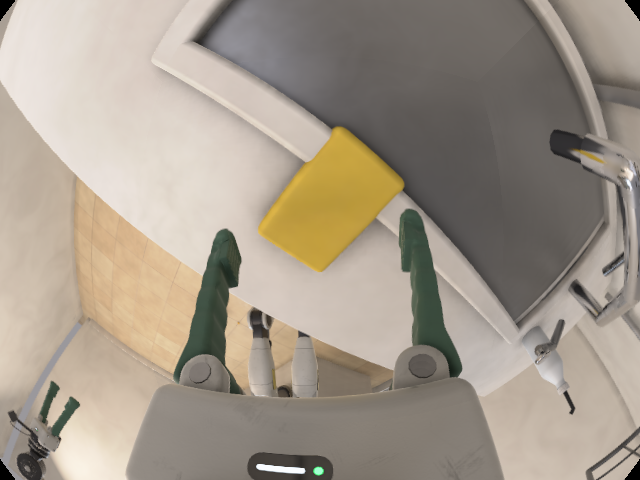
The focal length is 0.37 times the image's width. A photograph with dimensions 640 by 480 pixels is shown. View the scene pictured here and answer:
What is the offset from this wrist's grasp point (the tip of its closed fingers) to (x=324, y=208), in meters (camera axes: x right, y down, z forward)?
(0.007, -0.028, 0.048)

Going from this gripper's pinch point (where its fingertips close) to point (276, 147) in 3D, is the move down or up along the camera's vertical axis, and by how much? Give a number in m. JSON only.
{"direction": "up", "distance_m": 0.091}

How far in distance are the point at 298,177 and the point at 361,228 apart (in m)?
0.08

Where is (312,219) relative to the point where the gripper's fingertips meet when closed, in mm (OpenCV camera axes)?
(-5, -18, 54)

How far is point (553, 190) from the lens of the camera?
223 mm

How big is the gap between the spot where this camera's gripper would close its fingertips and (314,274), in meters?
0.13

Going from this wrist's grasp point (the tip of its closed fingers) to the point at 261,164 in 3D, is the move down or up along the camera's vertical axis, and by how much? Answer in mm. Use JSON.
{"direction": "up", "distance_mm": 76}

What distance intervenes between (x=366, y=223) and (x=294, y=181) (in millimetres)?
83

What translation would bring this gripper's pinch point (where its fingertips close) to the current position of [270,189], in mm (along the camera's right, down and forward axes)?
(-51, -52, 67)

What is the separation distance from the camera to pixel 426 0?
0.427ft

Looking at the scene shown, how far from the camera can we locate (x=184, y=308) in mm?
1691

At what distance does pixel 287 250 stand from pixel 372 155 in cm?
13.1

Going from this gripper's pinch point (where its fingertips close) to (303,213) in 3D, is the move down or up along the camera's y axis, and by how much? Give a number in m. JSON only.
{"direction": "up", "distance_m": 0.023}

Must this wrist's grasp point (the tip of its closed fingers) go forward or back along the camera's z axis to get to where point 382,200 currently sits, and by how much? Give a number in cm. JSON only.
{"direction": "forward", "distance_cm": 4.3}

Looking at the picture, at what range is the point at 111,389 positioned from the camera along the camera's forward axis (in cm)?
162.5

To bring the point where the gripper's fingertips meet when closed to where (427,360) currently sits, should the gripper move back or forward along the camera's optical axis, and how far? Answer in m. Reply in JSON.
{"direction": "back", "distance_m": 0.114}

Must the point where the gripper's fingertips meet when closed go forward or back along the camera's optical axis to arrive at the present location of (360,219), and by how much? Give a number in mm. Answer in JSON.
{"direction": "forward", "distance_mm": 54}

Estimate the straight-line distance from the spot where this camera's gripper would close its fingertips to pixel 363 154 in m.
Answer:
0.09

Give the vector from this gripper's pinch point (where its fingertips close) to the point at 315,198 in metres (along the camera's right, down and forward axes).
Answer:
(-0.002, -0.037, 0.043)

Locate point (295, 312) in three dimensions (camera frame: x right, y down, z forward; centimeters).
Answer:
(-3.6, 10.7, 33.3)
